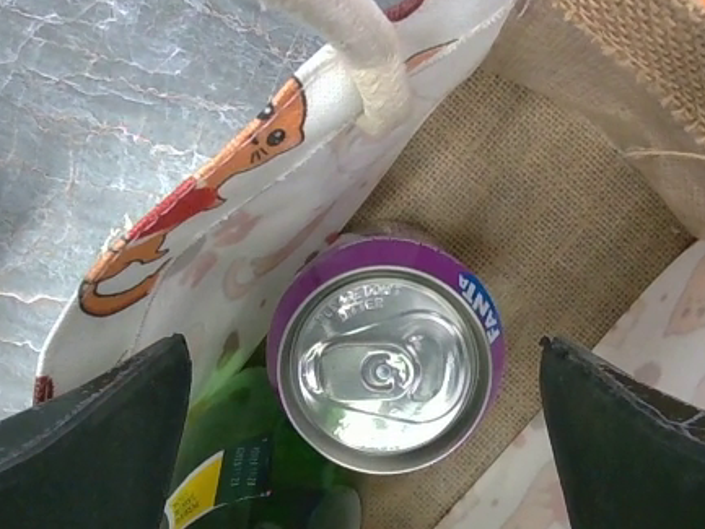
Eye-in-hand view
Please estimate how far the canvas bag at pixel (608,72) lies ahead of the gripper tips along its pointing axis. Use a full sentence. Along the gripper's pointing direction, the canvas bag at pixel (608,72) lies ahead of the fingertips by 4.9 centimetres.
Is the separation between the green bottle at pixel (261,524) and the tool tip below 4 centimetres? No
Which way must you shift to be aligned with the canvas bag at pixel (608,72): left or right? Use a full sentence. The side of the gripper that the canvas bag at pixel (608,72) is on is the right.
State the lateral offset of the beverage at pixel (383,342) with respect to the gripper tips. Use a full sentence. The sideways correction needed to align the end effector with the beverage at pixel (383,342) is 0.5 centimetres to the right.
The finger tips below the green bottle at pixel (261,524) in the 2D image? No.
